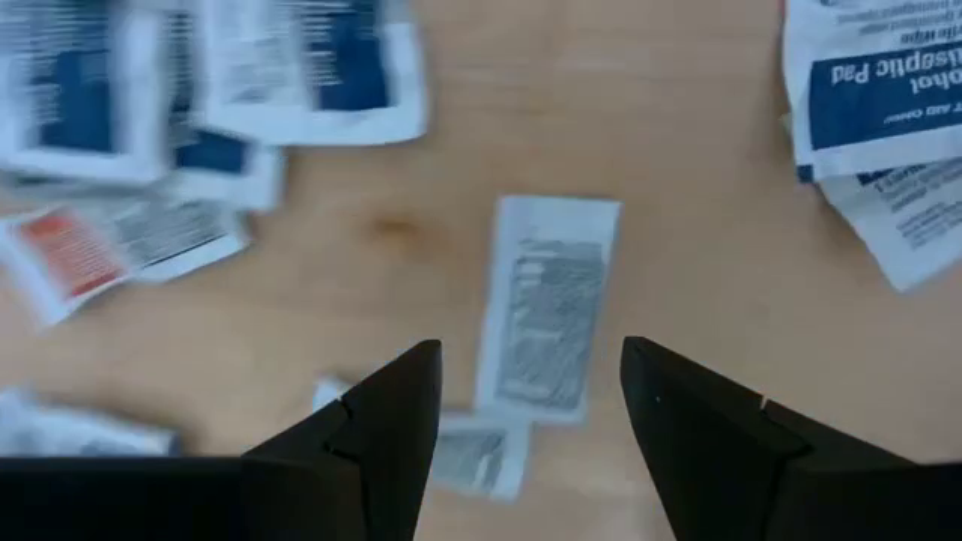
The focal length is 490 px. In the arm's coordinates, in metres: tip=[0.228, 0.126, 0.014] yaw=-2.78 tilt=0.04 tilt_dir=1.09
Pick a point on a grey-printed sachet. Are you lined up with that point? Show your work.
Grey-printed sachet: at (544, 305)
Where the gripper would land: (524, 320)
Offset right in the image ≈ 0.005 m
Offset up in the image ≈ 0.005 m
Image right, in the arm's axes = (cos(yaw), sin(yaw)) = (cos(-2.78), sin(-2.78)) = (-0.935, -0.354)
Image up, in the arm's axes = (-sin(yaw), cos(yaw)) = (0.354, -0.935)
Move = offset right × image right + offset up × image up = 0.005 × (-0.935, -0.354) + 0.005 × (0.354, -0.935) = (-0.003, -0.006) m
Target = tip + move = (0.228, 0.126) + (-0.003, -0.006) = (0.225, 0.120) m
Distance to move = √((-0.003)² + (-0.006)²) = 0.007 m
Lined up (within 0.02 m)? 0.007 < 0.02, so yes
